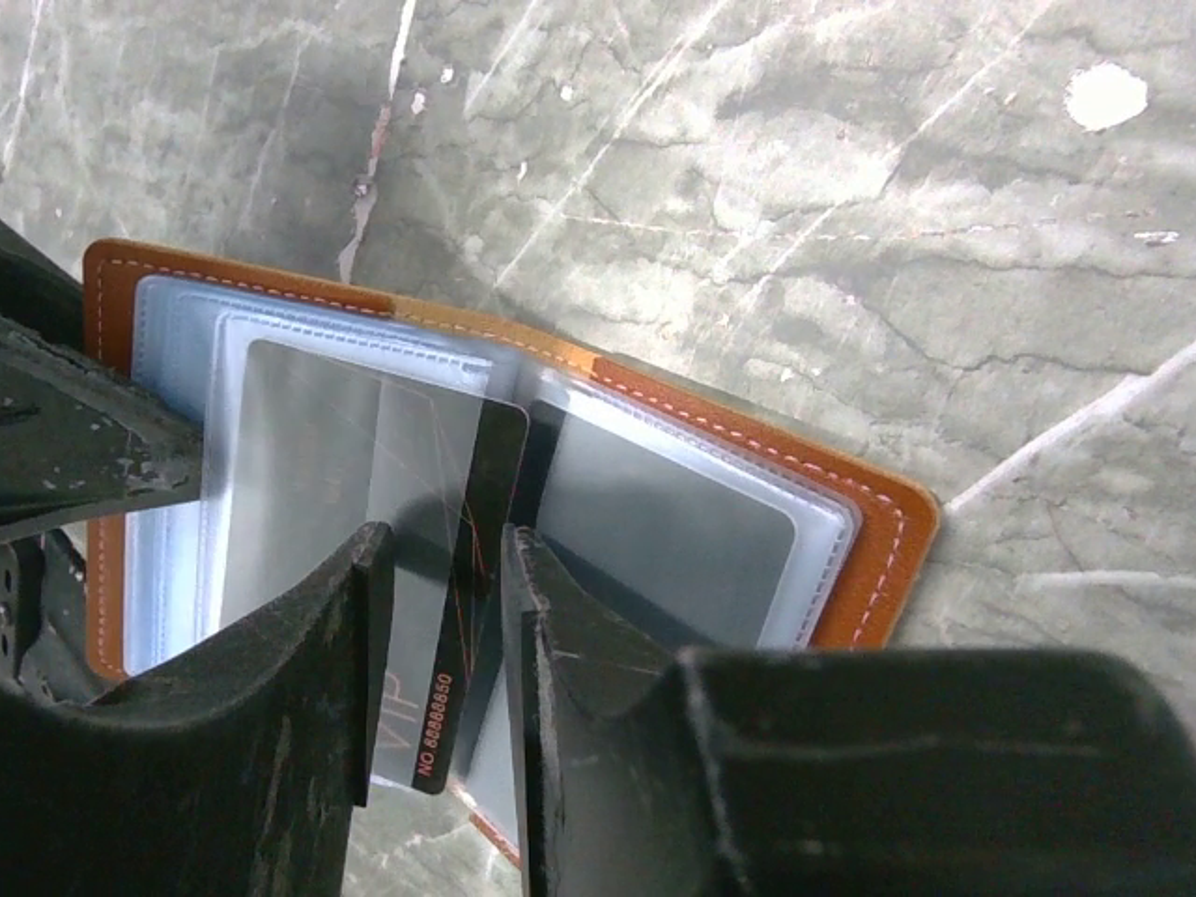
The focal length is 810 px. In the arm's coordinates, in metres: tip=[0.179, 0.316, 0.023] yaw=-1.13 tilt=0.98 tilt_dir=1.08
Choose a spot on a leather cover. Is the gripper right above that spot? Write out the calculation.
Leather cover: at (896, 503)
Where the gripper would land: (450, 545)
Gap right in the picture ≈ 0.072 m
Gap up in the picture ≈ 0.016 m
Picture right, in the arm's axes = (cos(yaw), sin(yaw)) = (cos(-1.13), sin(-1.13)) = (0.427, -0.904)
Picture up, in the arm's axes = (-sin(yaw), cos(yaw)) = (0.904, 0.427)
Move = gap right × picture right + gap up × picture up = 0.072 × (0.427, -0.904) + 0.016 × (0.904, 0.427) = (0.045, -0.058) m
Target = tip + move = (0.179, 0.316) + (0.045, -0.058) = (0.224, 0.258) m
Distance to move = √(0.045² + (-0.058)²) = 0.073 m
Lined up (within 0.02 m)? 0.073 ≥ 0.02, so no
